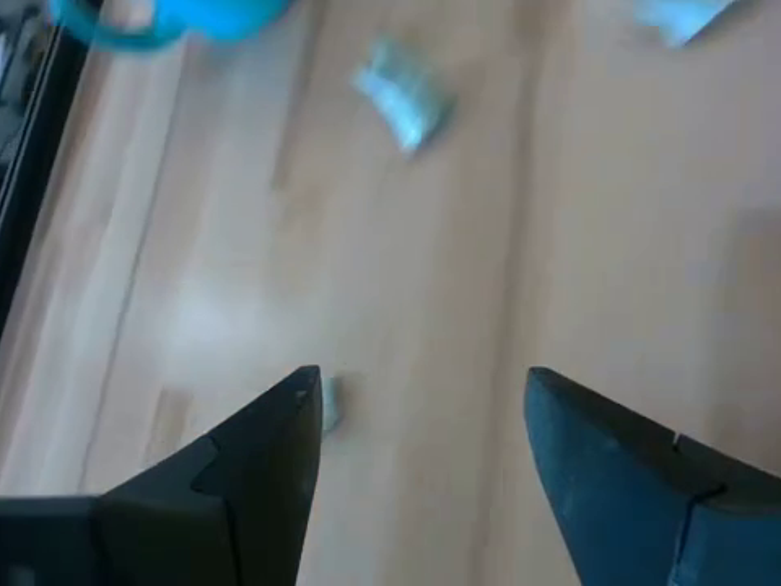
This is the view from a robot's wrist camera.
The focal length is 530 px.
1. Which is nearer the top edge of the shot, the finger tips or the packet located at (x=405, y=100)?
The packet located at (x=405, y=100) is nearer the top of the shot than the finger tips.
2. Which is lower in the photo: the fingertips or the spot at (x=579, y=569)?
In the photo, the spot at (x=579, y=569) appears lower than the fingertips.
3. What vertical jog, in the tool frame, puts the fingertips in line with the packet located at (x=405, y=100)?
Move the gripper 58mm up.
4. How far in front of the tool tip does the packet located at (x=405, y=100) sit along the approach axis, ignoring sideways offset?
119mm or so.
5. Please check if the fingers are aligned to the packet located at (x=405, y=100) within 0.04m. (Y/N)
N
